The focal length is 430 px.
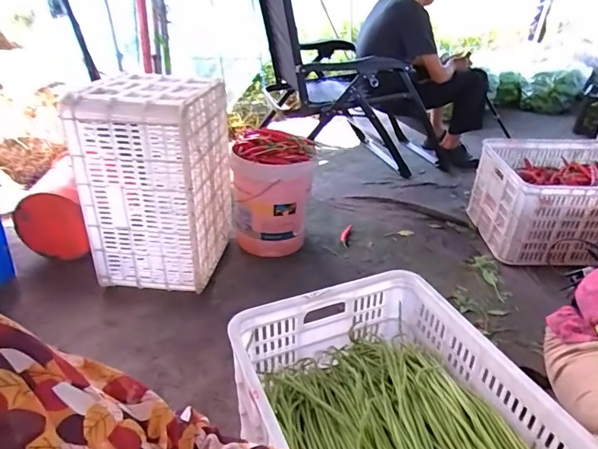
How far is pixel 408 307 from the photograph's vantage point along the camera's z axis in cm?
93.1

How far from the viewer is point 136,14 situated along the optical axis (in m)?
2.188

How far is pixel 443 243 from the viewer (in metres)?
1.648

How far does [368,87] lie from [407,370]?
147.3 cm

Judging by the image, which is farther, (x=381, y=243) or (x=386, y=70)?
(x=386, y=70)

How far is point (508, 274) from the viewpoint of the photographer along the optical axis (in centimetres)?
151.8

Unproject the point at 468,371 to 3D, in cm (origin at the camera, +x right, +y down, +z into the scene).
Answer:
(31.7, 27.4, 80.2)

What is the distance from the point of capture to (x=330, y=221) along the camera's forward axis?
177.4 cm

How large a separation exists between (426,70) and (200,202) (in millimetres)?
1477

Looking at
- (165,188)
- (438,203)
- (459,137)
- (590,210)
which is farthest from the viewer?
(459,137)

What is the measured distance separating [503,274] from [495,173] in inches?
15.42

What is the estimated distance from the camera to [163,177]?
3.634 feet

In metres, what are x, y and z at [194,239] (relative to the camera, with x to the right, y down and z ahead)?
(-0.298, 0.042, 1.221)

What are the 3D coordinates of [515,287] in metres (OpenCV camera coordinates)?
(0.743, 0.215, 1.476)

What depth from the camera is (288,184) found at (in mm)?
1386

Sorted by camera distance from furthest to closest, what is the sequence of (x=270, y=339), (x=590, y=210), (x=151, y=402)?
(x=590, y=210), (x=270, y=339), (x=151, y=402)

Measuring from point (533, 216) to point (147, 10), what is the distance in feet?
6.150

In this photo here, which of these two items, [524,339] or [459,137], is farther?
[459,137]

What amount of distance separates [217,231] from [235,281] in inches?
7.35

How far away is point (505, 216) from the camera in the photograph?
4.974 feet

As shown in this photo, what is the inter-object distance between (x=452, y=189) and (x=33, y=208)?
1722 millimetres

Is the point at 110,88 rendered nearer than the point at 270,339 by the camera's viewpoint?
No

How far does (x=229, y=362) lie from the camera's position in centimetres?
111.5
